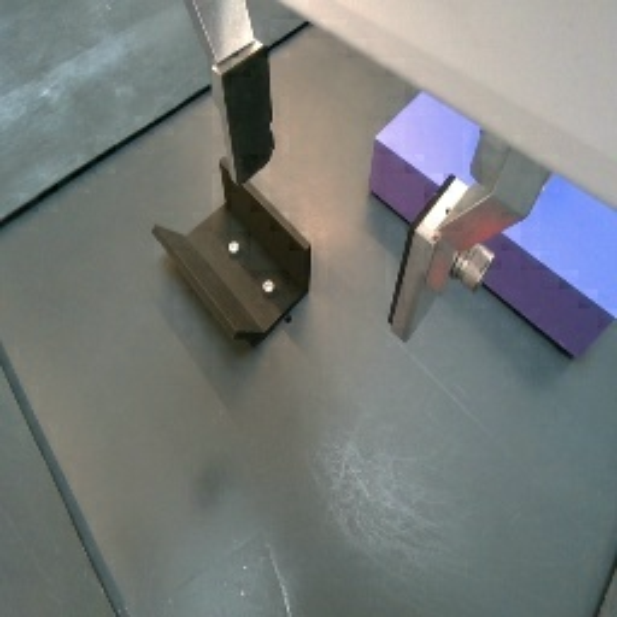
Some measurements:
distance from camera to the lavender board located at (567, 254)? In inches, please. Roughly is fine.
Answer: around 12 inches
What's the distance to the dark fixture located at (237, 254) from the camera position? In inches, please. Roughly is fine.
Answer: around 14 inches
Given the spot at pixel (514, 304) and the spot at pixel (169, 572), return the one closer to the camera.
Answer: the spot at pixel (169, 572)
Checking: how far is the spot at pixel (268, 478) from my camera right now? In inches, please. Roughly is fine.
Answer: around 11 inches
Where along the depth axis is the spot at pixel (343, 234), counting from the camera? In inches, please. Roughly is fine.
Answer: around 15 inches
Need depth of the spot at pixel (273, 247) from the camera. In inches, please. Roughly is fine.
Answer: around 14 inches
